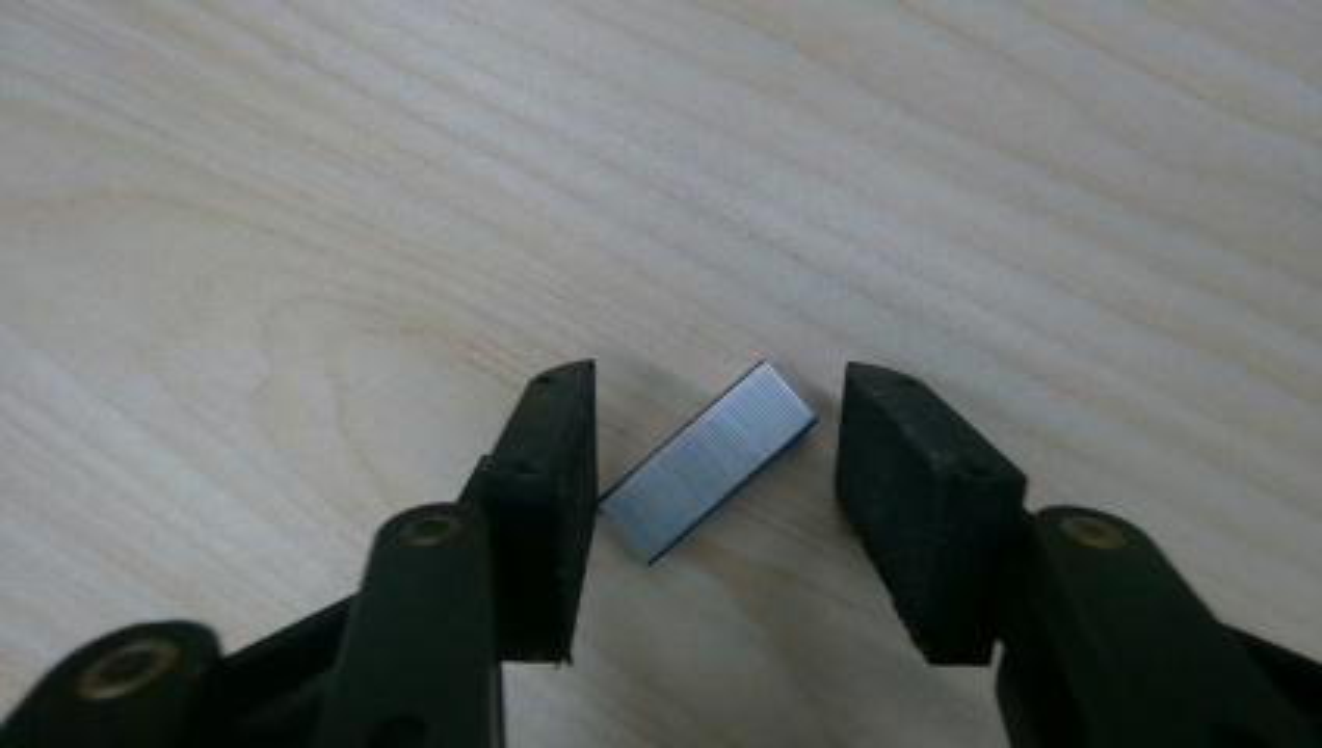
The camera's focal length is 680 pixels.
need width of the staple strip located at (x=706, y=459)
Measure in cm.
About 1.2 centimeters across.
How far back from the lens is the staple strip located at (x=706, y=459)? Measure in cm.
About 10.2 centimeters from the camera.
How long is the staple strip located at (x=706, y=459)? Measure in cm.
It measures roughly 3.4 centimeters.
